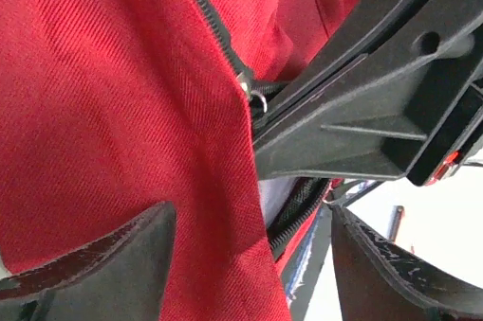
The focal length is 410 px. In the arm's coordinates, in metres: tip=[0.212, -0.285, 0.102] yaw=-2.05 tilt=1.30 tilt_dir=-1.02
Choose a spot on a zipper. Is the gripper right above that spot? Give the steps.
Zipper: pixel (200, 2)
Where the gripper would land: (252, 213)
Gap right in the picture ~ -0.044 m
Gap up in the picture ~ 0.059 m
Picture right, in the arm's axes = (cos(yaw), sin(yaw)) = (cos(-2.05), sin(-2.05)) = (-0.461, -0.887)
Picture up, in the arm's axes = (-sin(yaw), cos(yaw)) = (0.887, -0.461)
Move = gap right * picture right + gap up * picture up = -0.044 * (-0.461, -0.887) + 0.059 * (0.887, -0.461) = (0.073, 0.012) m
Goal = tip + move = (0.212, -0.285) + (0.073, 0.012) = (0.285, -0.273) m
Distance to move = sqrt(0.073**2 + 0.012**2) = 0.074 m
Lined up (within 0.02 m)? 0.074 >= 0.02, so no
